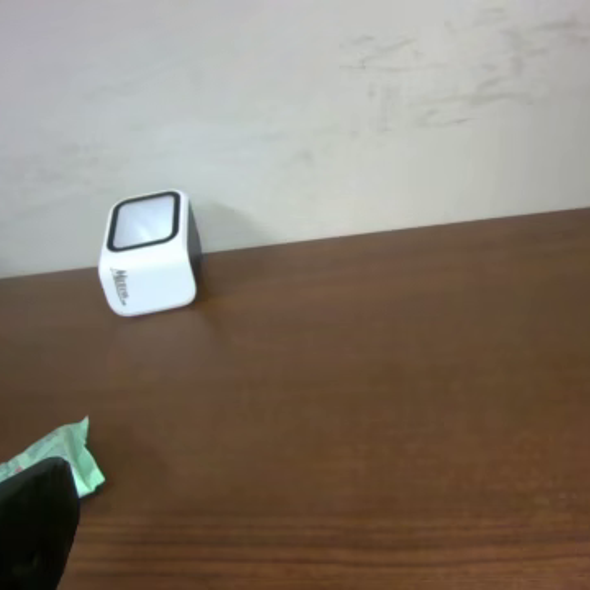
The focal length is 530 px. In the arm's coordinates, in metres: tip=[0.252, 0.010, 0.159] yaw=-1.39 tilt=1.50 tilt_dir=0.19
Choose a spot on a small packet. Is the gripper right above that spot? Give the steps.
Small packet: pixel (64, 443)
Going straight down, the gripper lands: below the picture
Gap right in the picture ~ -0.195 m
Gap up in the picture ~ 0.178 m
Picture right, in the arm's axes = (cos(yaw), sin(yaw)) = (cos(-1.39), sin(-1.39)) = (0.180, -0.984)
Picture up, in the arm's axes = (-sin(yaw), cos(yaw)) = (0.984, 0.180)
Move = gap right * picture right + gap up * picture up = -0.195 * (0.180, -0.984) + 0.178 * (0.984, 0.180) = (0.140, 0.224) m
Goal = tip + move = (0.252, 0.010) + (0.140, 0.224) = (0.392, 0.234) m
Distance to move = sqrt(0.140**2 + 0.224**2) = 0.264 m
Lined up (within 0.02 m)? 0.264 >= 0.02, so no
